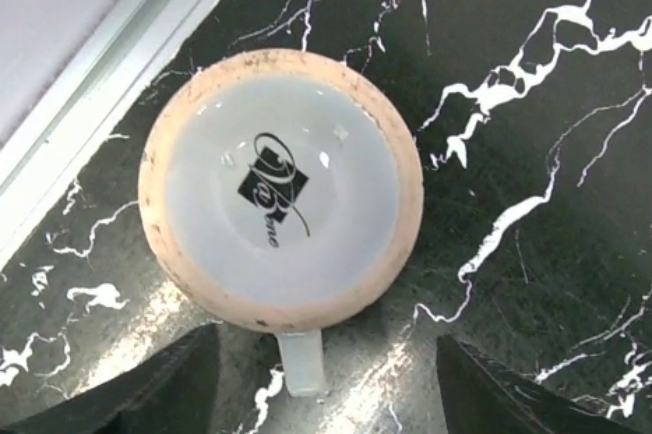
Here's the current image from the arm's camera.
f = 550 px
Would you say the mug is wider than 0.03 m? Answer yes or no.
Yes.
